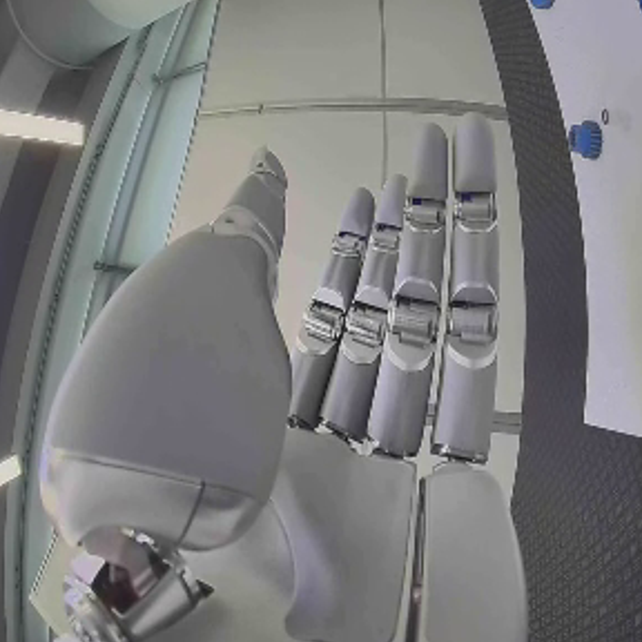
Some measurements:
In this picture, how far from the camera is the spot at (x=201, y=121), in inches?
40.3 inches.

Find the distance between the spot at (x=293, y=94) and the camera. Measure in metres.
0.923 metres.

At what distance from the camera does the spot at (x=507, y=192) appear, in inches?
30.2 inches.

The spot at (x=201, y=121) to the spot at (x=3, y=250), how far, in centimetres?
114.3 centimetres.

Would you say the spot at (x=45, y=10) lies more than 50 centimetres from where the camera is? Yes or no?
Yes.

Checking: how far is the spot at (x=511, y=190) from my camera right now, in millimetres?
764 millimetres.

